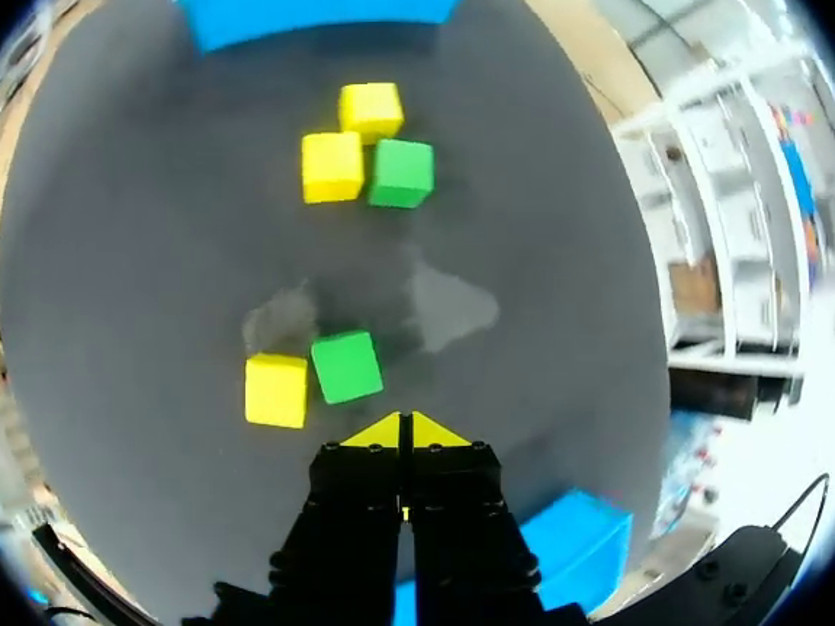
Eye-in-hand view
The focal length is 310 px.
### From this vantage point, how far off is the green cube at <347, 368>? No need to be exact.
About 14cm.

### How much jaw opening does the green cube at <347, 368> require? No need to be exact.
My estimate is 3cm.

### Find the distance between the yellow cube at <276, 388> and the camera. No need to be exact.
Depth: 13cm.

